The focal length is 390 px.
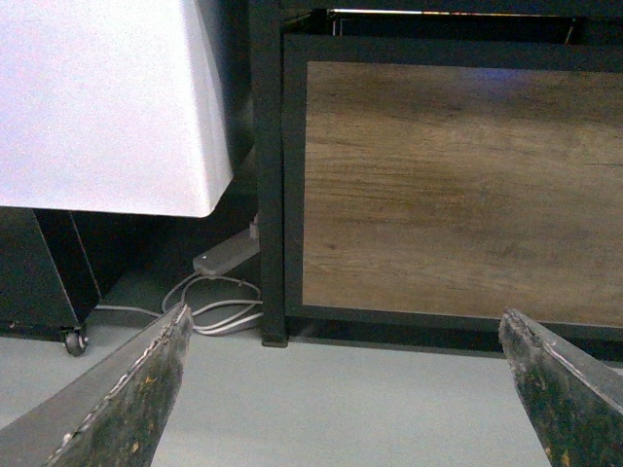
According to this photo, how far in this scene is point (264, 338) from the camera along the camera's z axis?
78.2 centimetres

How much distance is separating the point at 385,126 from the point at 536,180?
0.221 meters

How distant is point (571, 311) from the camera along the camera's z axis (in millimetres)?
633

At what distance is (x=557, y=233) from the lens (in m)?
0.565

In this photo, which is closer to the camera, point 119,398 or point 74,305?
point 119,398

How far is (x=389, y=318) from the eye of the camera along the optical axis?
0.695 m

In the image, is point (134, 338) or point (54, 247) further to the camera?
point (54, 247)

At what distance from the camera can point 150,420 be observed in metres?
0.080

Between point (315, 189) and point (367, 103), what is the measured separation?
0.140 m

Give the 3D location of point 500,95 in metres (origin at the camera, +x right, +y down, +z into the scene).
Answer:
(0.235, -0.176, 0.477)

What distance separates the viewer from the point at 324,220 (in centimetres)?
59.5

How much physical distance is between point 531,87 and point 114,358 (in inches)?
21.36

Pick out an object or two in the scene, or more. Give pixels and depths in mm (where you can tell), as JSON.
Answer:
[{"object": "caster wheel", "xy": [74, 340], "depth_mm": 752}, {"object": "white draped table", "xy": [98, 98]}]

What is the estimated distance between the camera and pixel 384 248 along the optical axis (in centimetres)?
61.0

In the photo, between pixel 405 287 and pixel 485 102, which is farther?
pixel 405 287

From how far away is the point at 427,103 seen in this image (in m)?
0.489

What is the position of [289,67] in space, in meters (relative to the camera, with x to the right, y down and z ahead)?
(-0.027, -0.213, 0.485)

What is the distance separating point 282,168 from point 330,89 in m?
0.130
